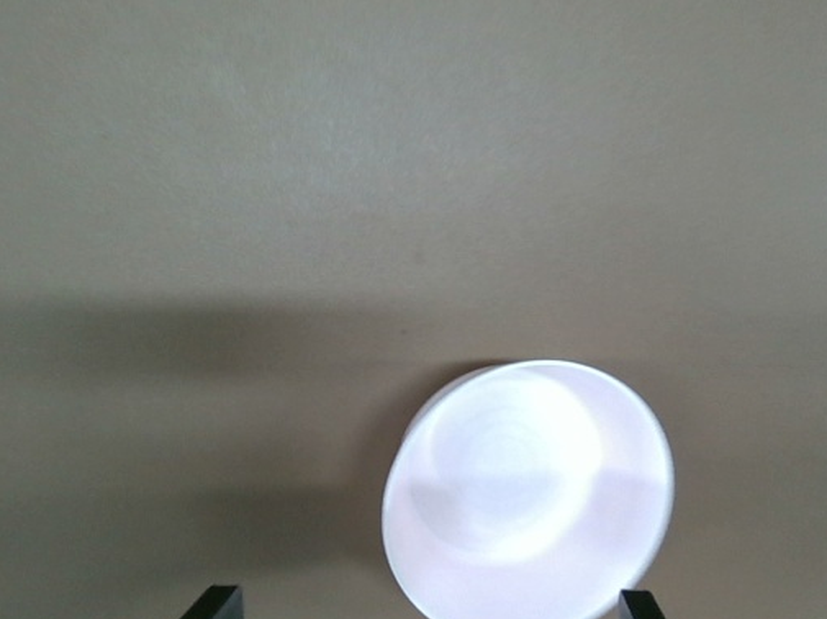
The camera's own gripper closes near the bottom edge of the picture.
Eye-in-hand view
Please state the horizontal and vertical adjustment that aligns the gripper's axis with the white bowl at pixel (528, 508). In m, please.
right by 0.036 meters, down by 0.021 meters
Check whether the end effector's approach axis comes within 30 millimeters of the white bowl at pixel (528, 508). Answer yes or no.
no
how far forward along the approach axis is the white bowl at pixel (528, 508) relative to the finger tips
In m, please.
about 0.139 meters
